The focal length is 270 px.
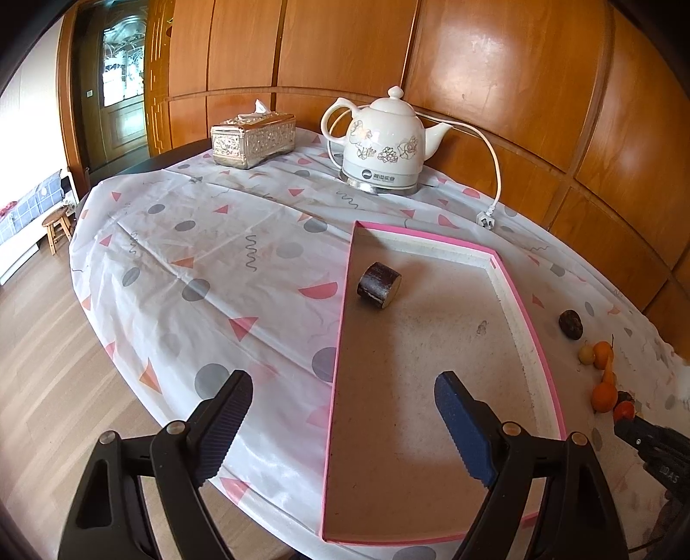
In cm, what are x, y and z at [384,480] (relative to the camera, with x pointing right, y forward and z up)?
(2.7, 13.8, -11.4)

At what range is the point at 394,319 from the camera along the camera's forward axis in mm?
231

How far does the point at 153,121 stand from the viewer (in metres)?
1.416

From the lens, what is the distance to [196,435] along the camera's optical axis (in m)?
0.065

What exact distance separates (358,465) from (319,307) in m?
0.136

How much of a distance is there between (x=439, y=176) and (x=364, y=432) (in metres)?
0.498

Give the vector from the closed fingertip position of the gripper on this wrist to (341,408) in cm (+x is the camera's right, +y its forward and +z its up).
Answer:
(-0.1, 4.0, -3.9)

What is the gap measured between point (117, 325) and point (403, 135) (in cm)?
46.5

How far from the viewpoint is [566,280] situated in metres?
0.324

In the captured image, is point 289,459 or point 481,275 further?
point 481,275

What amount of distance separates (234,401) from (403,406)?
4.98 inches

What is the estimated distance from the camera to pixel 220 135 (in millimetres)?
422

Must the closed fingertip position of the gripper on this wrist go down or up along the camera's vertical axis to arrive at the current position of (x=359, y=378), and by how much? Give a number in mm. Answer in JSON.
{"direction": "down", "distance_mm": 22}

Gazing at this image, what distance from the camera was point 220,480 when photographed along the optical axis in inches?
5.45

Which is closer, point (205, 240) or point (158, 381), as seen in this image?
point (158, 381)

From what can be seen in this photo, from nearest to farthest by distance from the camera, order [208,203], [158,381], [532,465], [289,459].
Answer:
1. [532,465]
2. [289,459]
3. [158,381]
4. [208,203]

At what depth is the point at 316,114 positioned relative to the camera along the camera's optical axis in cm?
55.0

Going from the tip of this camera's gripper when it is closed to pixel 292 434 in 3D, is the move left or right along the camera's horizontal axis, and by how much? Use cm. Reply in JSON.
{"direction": "left", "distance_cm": 3.3}

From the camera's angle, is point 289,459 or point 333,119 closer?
point 289,459

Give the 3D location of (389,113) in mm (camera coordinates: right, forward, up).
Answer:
(75, 346, 303)

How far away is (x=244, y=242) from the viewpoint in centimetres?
29.0

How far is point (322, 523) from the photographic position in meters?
0.094

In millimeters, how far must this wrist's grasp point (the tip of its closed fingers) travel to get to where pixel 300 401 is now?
62

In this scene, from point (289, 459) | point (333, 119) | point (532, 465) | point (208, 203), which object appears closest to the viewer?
point (532, 465)

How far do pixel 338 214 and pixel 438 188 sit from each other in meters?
0.262

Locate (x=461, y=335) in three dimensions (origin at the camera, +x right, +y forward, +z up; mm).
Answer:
(110, 228, -33)

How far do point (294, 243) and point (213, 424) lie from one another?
25.1 cm
